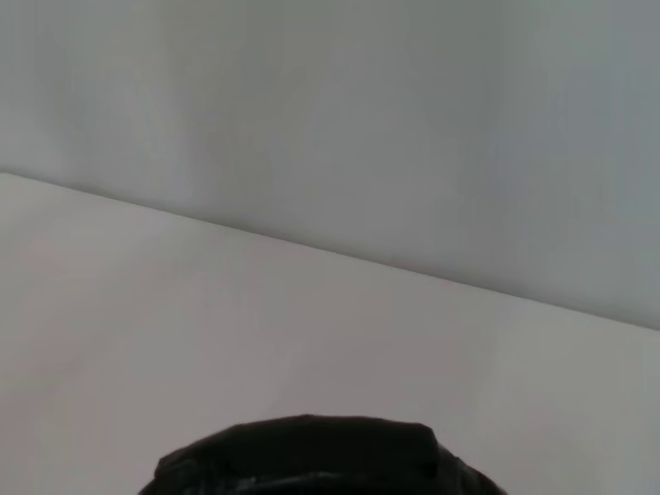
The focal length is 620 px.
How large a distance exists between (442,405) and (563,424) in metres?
0.06

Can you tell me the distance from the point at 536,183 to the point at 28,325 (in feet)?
1.22

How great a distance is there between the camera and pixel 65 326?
45.8cm

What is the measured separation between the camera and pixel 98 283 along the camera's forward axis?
0.50 m

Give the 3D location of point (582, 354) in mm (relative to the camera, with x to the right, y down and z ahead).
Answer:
(147, 63, 379)

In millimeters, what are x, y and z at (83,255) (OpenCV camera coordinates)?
(-218, 5, 539)

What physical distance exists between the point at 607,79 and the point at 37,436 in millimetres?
379

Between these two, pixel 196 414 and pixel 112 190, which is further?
pixel 112 190

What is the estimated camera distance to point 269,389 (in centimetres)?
38.2

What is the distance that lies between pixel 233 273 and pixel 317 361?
0.419ft

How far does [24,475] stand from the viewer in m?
0.35

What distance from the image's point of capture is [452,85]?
380 millimetres

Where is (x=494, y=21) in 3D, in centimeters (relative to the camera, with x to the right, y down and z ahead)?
(8.7, -12.6, 34.7)

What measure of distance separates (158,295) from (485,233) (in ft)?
0.81

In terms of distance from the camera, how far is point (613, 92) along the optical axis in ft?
1.11

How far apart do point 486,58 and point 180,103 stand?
0.26m

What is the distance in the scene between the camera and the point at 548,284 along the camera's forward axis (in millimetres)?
429

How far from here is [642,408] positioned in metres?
0.34

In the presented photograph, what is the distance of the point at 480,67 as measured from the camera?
366 millimetres

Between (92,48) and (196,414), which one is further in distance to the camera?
(92,48)

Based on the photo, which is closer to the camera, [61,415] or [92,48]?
[61,415]
